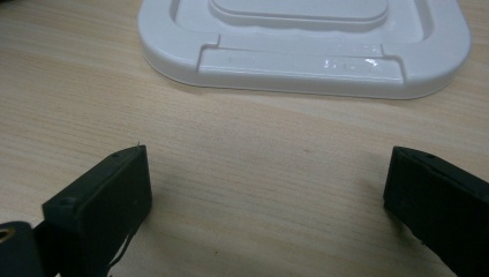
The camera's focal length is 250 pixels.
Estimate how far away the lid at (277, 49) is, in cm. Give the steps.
Real size ≈ 15.6 cm
Edges: (143, 49), (469, 49)
Apparent size = 469 - 143 = 326 px
Distance from the camera = focal length × real size / apparent size = 250 × 15.6 / 326 = 12.0 cm
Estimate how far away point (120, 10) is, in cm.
15.0
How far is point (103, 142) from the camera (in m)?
0.110
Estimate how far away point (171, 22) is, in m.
0.126
